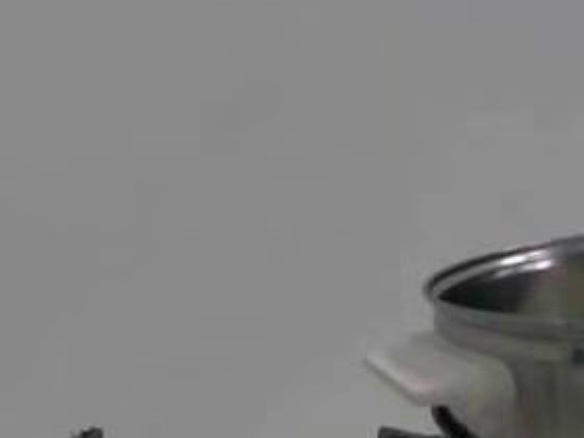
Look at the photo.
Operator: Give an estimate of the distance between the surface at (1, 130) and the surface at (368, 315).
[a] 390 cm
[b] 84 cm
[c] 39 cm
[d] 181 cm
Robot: [c] 39 cm
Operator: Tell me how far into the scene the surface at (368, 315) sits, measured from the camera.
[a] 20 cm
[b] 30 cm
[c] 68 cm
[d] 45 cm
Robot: [c] 68 cm
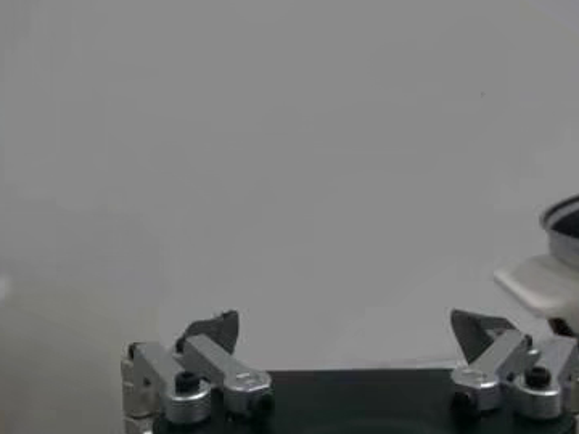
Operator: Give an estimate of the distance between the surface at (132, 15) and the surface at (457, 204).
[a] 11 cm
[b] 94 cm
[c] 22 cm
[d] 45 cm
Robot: [d] 45 cm
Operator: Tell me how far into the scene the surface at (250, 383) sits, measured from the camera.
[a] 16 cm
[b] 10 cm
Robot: [a] 16 cm
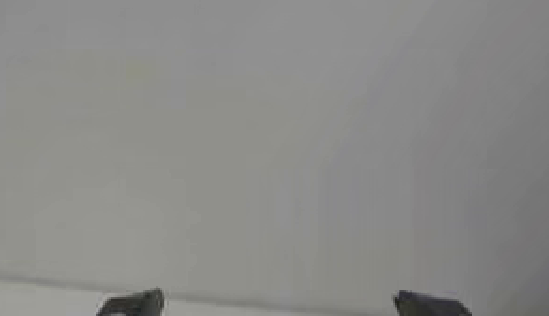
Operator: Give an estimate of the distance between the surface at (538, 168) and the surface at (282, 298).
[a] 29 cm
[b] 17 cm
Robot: [a] 29 cm
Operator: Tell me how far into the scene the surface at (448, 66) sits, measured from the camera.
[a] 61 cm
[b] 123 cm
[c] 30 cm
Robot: [a] 61 cm
